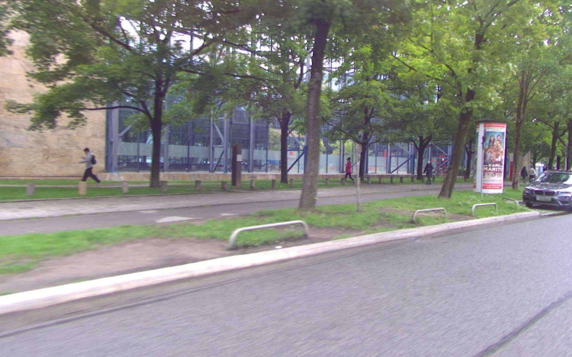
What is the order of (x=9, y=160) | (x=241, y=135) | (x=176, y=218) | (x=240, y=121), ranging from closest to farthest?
1. (x=176, y=218)
2. (x=9, y=160)
3. (x=240, y=121)
4. (x=241, y=135)

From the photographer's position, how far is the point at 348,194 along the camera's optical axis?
1793 cm

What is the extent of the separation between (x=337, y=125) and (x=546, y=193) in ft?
39.8

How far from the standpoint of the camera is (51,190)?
14.2 metres

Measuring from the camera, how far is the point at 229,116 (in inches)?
1112

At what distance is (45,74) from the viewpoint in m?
13.2

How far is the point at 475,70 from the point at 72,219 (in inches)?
557

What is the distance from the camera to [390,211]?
40.2ft

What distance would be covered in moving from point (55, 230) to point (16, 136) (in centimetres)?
1754

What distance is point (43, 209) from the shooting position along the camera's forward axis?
31.0 ft

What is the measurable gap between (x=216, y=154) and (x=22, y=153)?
12955 millimetres

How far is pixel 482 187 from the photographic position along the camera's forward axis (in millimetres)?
21511

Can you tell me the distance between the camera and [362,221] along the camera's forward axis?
9956 mm

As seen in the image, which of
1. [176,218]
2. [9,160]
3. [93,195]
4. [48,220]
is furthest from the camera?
[9,160]

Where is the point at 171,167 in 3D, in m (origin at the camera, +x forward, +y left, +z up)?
(29.42, 8.58, 0.78)

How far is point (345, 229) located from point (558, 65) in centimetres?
1795

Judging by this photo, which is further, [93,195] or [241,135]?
[241,135]

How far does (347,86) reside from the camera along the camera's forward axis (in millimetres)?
25408

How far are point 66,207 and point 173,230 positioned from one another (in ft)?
13.4

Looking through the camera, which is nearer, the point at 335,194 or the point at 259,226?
the point at 259,226

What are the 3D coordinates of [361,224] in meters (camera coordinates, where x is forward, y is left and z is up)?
(9.61, -1.78, -1.05)

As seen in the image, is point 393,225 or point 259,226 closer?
point 259,226

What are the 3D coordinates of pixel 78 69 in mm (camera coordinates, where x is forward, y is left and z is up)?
(11788, 6325, 3190)
